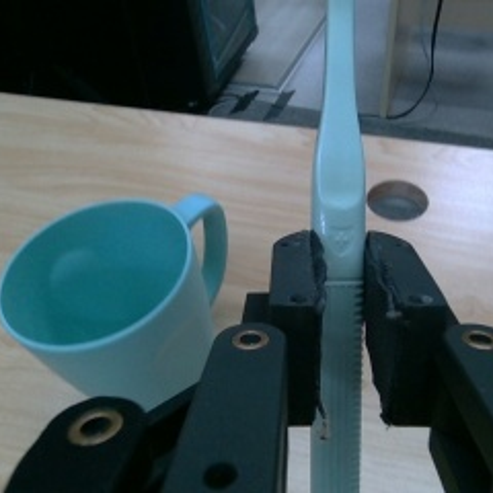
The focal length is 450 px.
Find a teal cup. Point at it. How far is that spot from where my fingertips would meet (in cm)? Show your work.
Where the fingertips would meet: pixel (338, 272), depth ≈ 11.2 cm
Teal cup: pixel (109, 288), depth ≈ 25.1 cm
Ahead = object depth - fingertip depth = 25.1 - 11.2 = 13.9 cm
Right of the fingertips ≈ -11.8 cm
Down from the fingertips ≈ 1.8 cm
Total distance = √(ahead² + right² + down²) = √(13.9² + (-11.8)² + 1.8²) = 18.3 cm
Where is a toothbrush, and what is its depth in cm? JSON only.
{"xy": [337, 159], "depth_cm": 9.1}
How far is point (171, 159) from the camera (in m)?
0.415
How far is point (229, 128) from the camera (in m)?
0.445
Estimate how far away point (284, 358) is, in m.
0.067
